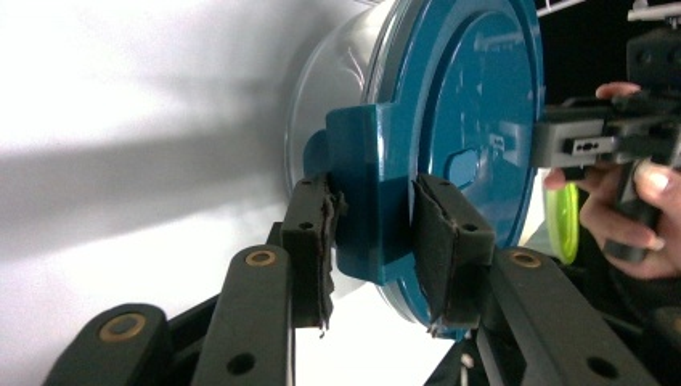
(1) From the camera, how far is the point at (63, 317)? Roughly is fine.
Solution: around 10 cm
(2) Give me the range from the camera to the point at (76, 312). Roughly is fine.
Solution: around 10 cm
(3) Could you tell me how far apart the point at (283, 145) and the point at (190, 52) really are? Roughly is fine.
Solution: around 5 cm
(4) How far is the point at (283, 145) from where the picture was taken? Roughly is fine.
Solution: around 16 cm
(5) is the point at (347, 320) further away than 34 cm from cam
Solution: no
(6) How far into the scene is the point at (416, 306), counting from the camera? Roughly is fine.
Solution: around 11 cm
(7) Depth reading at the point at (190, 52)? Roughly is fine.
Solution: around 13 cm
